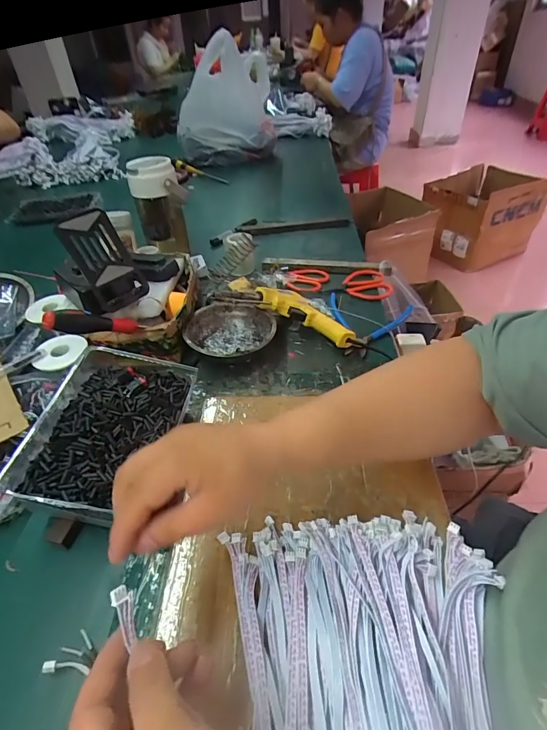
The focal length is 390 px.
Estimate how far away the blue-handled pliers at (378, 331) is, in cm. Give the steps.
Opposite edges: (328, 300), (410, 314)
True size across the line of sight ≈ 12.6 cm
Size in the image = √((410 - 328)² + (314 - 300)²) = 83 px
Depth = focal length × true size / size in the image = 390 × 12.6 / 83 = 59.2 cm
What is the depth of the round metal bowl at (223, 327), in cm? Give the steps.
Opposite edges: (185, 327), (274, 335)
True size across the line of sight ≈ 13.1 cm
Size in the image = √((274 - 185)² + (335 - 327)²) = 89 px
Depth = focal length × true size / size in the image = 390 × 13.1 / 89 = 57.4 cm
